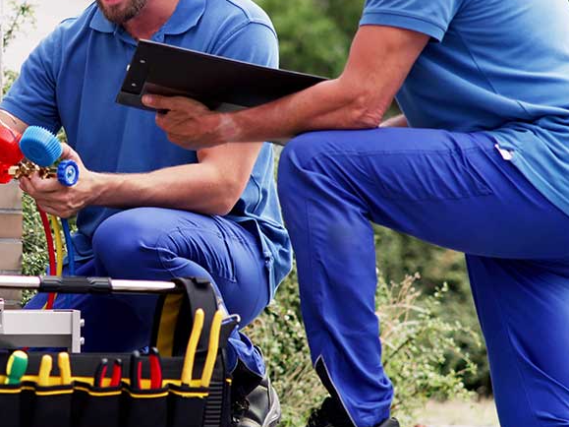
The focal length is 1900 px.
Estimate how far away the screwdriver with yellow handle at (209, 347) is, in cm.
412.1
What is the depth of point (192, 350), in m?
4.082
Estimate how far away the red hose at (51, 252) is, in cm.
501.2
